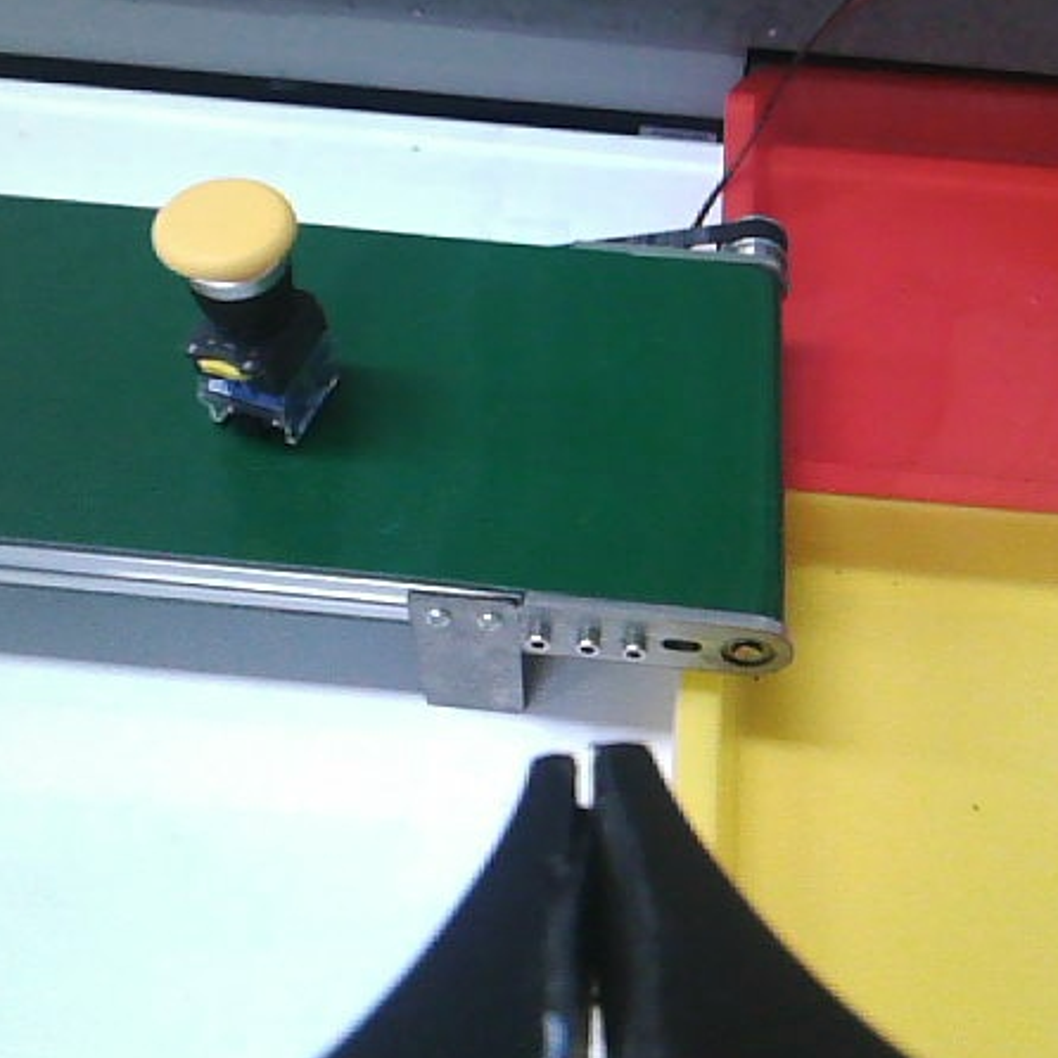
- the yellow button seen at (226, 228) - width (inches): 1.4
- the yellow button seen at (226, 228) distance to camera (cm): 31.0
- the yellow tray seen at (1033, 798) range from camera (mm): 379
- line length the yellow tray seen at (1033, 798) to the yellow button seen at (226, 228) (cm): 30.0
